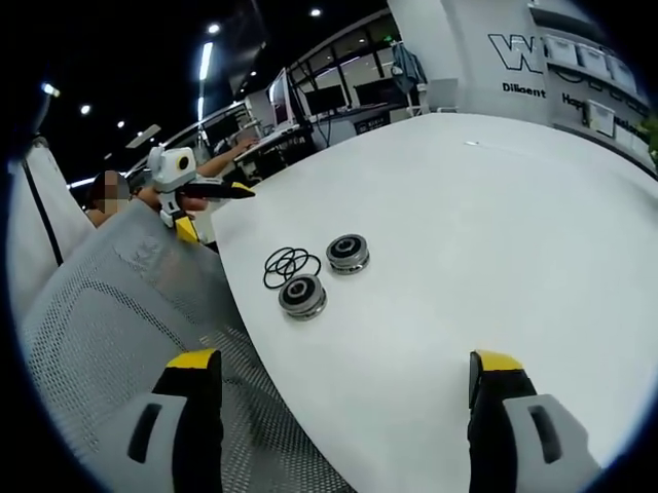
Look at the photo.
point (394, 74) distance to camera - 173 centimetres.
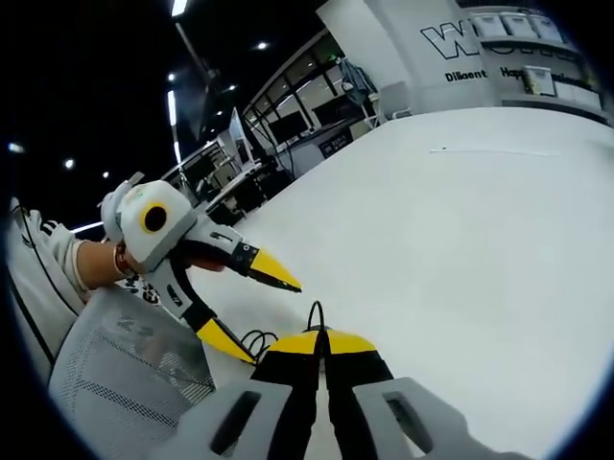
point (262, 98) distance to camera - 396 centimetres.
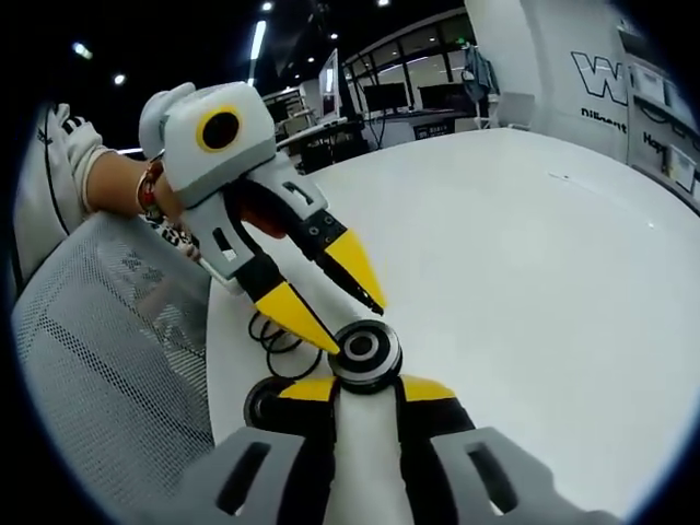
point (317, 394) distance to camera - 8 centimetres.
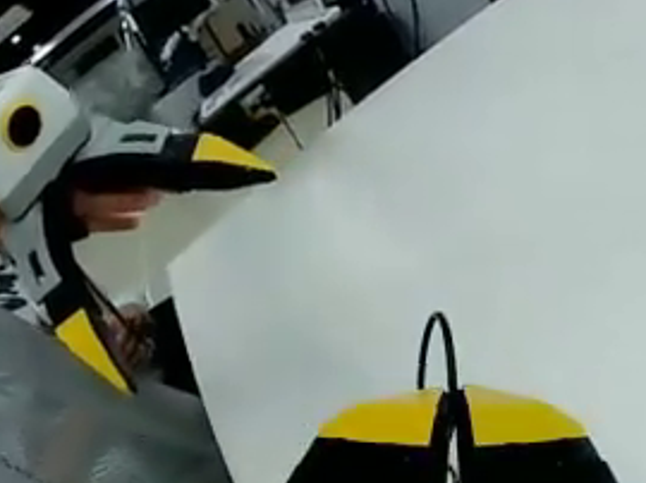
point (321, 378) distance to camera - 31 centimetres.
